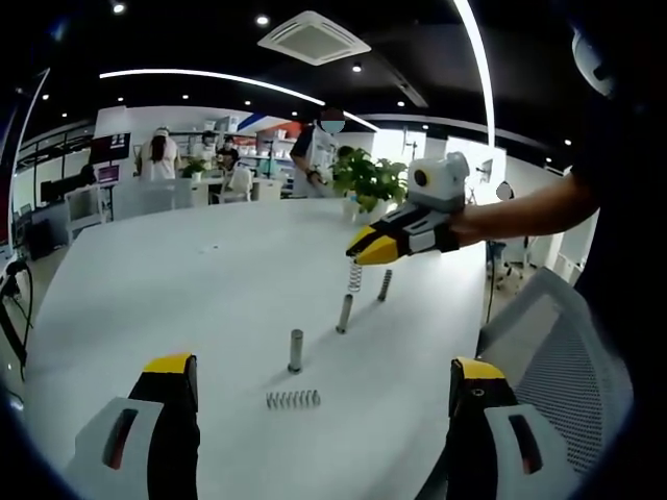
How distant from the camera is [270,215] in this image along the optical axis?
0.922m

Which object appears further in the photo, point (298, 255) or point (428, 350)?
point (298, 255)

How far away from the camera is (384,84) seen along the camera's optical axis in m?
3.419

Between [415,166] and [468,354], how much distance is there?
284 millimetres

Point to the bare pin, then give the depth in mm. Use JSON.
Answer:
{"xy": [297, 350], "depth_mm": 210}

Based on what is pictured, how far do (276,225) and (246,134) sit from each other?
4.541 metres

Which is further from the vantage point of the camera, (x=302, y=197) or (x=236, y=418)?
(x=302, y=197)

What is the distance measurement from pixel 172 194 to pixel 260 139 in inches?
127.37

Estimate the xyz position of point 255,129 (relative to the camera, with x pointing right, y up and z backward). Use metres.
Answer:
(-1.756, 3.058, -4.403)

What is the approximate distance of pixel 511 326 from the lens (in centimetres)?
26.3

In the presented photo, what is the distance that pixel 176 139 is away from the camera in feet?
10.497

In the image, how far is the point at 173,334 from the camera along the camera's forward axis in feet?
0.738

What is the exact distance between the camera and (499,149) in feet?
11.311

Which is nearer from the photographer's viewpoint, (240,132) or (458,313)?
(458,313)

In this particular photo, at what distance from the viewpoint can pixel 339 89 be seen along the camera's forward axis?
3890 mm

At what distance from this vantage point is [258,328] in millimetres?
278

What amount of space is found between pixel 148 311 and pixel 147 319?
0.019m

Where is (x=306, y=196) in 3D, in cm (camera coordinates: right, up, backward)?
(-17.6, 47.8, -165.8)
